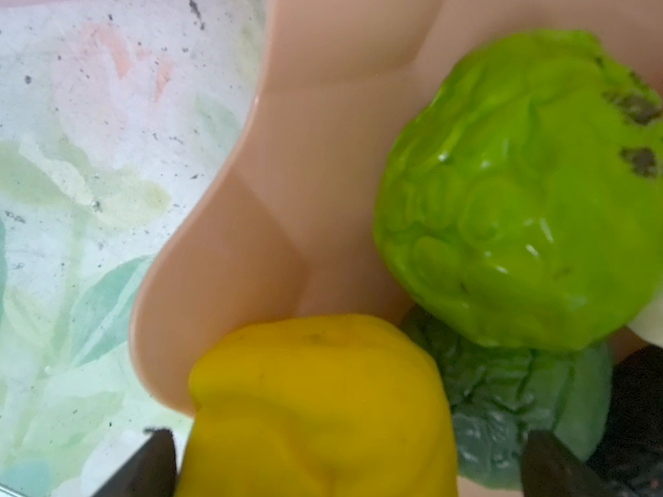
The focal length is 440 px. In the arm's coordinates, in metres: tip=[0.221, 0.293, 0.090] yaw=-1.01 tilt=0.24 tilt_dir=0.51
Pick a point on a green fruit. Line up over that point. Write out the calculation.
Green fruit: pixel (535, 206)
Going straight down, the gripper lands at: (345, 458)
Offset right in the image ≈ 0.038 m
Offset up in the image ≈ 0.051 m
Image right, in the arm's axes = (cos(yaw), sin(yaw)) = (cos(-1.01), sin(-1.01)) = (0.532, -0.847)
Image up, in the arm's axes = (-sin(yaw), cos(yaw)) = (0.847, 0.532)
Move = offset right × image right + offset up × image up = 0.038 × (0.532, -0.847) + 0.051 × (0.847, 0.532) = (0.063, -0.005) m
Target = tip + move = (0.221, 0.293) + (0.063, -0.005) = (0.284, 0.288) m
Distance to move = √(0.063² + (-0.005)²) = 0.063 m
Already lined up (within 0.02 m)? 0.063 ≥ 0.02, so no
